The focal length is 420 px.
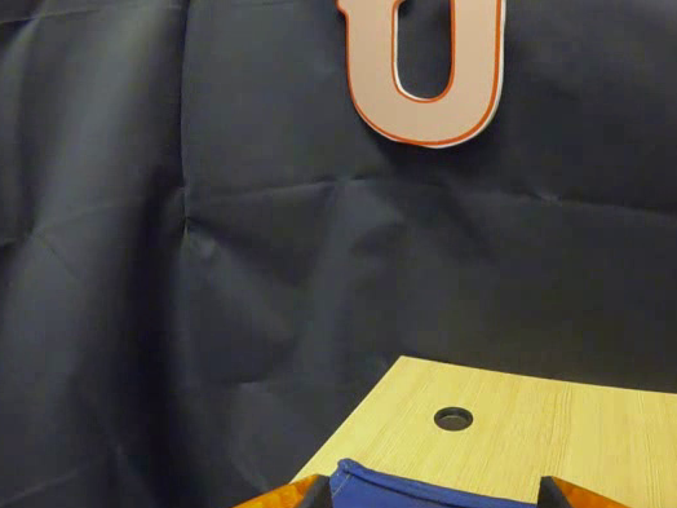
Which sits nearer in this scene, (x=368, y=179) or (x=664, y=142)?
(x=664, y=142)

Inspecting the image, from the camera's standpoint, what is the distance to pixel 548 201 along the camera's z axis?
0.49 meters

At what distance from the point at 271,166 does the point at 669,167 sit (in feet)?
1.91

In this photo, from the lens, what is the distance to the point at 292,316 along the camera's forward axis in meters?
0.77

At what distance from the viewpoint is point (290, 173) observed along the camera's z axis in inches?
26.22

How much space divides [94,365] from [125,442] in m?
0.17

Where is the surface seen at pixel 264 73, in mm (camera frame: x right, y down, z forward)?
(-137, -335, 614)

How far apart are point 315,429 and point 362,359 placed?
20.5 centimetres

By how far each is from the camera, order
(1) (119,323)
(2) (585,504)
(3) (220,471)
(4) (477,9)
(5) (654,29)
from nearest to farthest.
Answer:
1. (2) (585,504)
2. (5) (654,29)
3. (4) (477,9)
4. (1) (119,323)
5. (3) (220,471)

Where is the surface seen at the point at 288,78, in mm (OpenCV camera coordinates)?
(-94, -318, 608)

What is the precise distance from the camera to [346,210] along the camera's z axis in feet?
2.19

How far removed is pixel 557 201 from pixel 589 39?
9.91 inches

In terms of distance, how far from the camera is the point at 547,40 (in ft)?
1.31

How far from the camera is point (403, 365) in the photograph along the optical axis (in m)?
0.73

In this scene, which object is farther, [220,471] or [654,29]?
[220,471]

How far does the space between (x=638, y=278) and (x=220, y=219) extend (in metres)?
0.68

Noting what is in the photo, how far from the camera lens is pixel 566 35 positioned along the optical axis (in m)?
0.38

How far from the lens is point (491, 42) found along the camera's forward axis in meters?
0.43

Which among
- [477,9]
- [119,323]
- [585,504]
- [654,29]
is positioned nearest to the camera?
[585,504]

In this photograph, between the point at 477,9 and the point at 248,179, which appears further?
the point at 248,179

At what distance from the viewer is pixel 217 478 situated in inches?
29.63

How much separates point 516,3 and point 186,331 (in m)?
0.78

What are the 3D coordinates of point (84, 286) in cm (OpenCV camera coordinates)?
(-40.2, 3.7, 55.6)
